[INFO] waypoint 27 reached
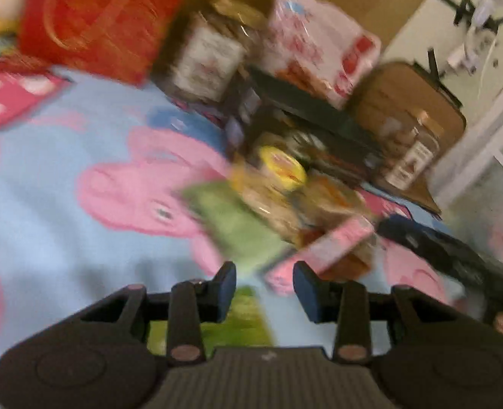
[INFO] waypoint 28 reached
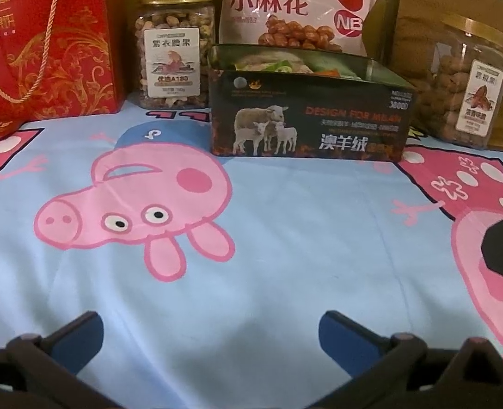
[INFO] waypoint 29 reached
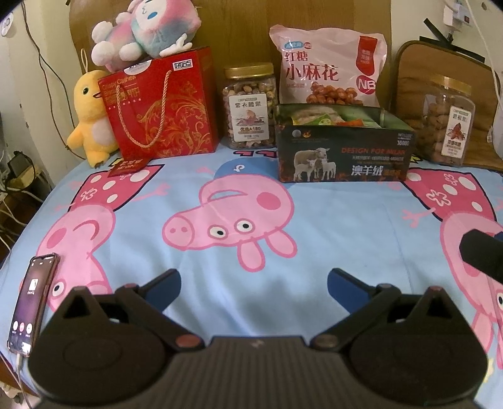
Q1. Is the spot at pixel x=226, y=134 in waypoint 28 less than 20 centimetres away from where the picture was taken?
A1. Nope

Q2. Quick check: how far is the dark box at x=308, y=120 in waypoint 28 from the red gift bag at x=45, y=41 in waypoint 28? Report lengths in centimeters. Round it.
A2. About 30 centimetres

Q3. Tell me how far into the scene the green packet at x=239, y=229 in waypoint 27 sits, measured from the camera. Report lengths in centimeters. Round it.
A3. About 22 centimetres

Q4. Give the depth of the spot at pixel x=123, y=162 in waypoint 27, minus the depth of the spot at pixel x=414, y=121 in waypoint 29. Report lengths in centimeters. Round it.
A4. -18 centimetres

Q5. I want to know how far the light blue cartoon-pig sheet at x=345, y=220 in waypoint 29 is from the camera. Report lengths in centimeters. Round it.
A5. About 26 centimetres

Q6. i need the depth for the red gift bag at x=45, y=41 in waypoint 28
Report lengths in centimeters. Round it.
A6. About 30 centimetres

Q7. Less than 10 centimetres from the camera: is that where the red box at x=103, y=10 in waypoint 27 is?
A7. Nope

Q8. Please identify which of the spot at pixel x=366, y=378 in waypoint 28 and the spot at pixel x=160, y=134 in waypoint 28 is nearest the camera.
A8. The spot at pixel x=366, y=378 in waypoint 28

